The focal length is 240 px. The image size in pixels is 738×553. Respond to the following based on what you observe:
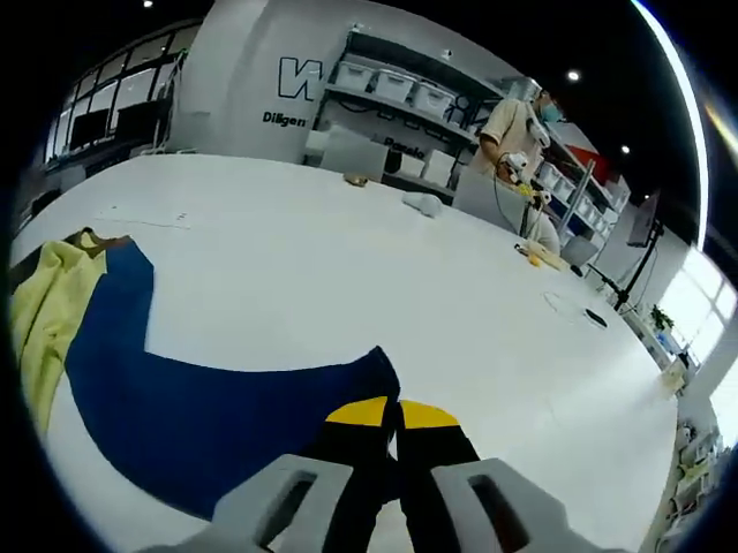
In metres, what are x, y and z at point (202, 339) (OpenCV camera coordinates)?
(-0.188, 0.054, 0.201)

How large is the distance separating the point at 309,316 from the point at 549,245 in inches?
45.17

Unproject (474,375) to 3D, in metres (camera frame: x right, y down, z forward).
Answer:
(0.107, 0.101, 0.254)

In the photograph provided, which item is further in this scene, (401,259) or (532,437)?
(401,259)

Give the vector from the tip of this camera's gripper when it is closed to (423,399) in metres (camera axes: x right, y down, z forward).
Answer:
(0.030, 0.053, 0.089)

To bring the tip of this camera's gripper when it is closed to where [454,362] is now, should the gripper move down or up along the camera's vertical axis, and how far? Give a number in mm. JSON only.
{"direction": "down", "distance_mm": 32}

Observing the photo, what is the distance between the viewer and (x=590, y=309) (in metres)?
0.525

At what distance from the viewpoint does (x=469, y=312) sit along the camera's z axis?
361mm

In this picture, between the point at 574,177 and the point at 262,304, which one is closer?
the point at 262,304

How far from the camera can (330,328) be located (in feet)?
0.883

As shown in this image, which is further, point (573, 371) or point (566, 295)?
point (566, 295)

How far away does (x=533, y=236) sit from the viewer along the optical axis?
0.968 m

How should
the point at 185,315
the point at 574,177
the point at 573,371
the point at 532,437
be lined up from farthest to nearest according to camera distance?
1. the point at 574,177
2. the point at 573,371
3. the point at 185,315
4. the point at 532,437

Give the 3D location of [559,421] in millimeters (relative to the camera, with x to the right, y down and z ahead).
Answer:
(219, 164, 206)

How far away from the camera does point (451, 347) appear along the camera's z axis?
28.7cm

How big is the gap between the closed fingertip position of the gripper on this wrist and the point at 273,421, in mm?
98

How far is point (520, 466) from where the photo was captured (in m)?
0.158

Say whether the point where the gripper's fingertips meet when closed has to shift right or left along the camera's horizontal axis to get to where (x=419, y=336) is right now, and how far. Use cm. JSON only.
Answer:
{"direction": "right", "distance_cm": 3.5}

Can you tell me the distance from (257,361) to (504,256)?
2.243ft

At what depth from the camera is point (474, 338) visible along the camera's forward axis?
31.3cm

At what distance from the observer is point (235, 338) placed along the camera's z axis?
0.219m

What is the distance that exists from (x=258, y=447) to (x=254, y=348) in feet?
0.373

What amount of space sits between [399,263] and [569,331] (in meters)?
0.383

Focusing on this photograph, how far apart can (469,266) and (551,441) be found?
0.402 m

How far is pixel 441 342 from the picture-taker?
0.290 metres

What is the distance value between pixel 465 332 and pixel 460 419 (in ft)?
0.459

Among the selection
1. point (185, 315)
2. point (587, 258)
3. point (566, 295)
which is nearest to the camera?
point (185, 315)
